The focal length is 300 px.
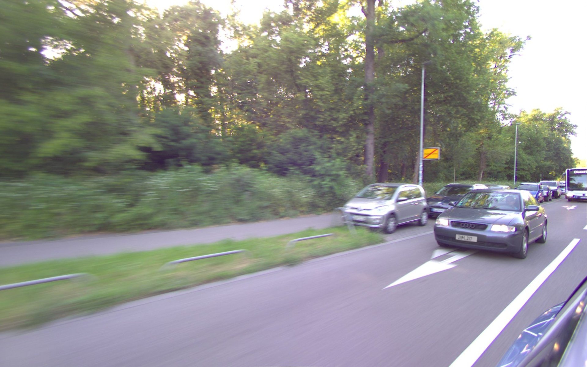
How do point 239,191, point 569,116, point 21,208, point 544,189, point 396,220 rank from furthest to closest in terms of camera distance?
point 569,116
point 544,189
point 239,191
point 396,220
point 21,208

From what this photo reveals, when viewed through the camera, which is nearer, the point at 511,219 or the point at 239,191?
the point at 511,219

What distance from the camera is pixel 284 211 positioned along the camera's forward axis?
451 inches

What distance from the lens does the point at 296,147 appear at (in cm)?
1538

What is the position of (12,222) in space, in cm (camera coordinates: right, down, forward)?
(-616, 90, 674)

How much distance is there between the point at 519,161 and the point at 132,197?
51776 mm

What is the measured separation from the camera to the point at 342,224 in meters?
9.29

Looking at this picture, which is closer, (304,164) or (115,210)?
(115,210)

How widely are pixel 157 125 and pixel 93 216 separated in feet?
16.0

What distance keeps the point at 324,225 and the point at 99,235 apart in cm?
632

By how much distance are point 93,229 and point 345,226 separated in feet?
21.9

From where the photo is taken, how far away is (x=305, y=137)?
1539cm

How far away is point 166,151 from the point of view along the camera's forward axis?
35.7ft

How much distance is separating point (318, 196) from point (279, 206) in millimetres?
2439

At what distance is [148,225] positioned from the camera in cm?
822

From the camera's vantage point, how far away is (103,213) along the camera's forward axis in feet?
24.6

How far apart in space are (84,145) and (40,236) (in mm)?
2491

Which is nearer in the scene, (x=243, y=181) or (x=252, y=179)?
(x=243, y=181)

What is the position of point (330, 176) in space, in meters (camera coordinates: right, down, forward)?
(1.80, -0.14, 13.22)

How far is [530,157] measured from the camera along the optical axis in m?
45.5

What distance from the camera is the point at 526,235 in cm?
635

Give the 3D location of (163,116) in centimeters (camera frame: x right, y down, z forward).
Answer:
(-471, -226, 1130)

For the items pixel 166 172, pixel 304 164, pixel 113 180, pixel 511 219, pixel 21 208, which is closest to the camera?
pixel 511 219
